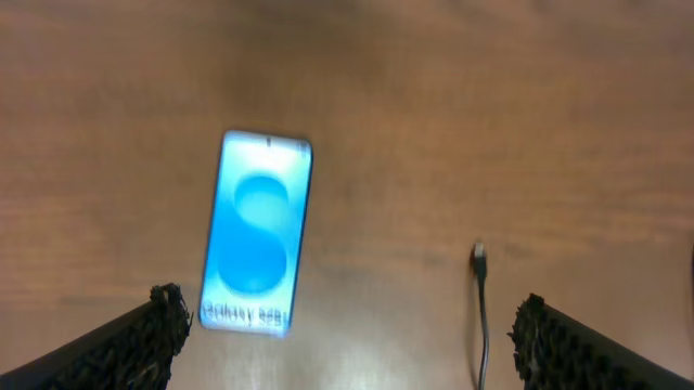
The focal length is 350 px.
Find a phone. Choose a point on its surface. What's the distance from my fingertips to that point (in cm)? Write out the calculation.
Where the fingertips would meet: at (346, 319), depth ≈ 9.5 cm
Phone: at (266, 161), depth ≈ 28.6 cm
Ahead = object depth - fingertip depth = 28.6 - 9.5 = 19.1 cm
Right of the fingertips ≈ -6.7 cm
Down from the fingertips ≈ -6.1 cm
Straight-line distance = √(ahead² + right² + down²) = √(19.1² + (-6.7)² + (-6.1)²) = 21.1 cm
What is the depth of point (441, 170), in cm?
32.0
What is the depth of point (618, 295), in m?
0.349
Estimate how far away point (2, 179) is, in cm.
26.5
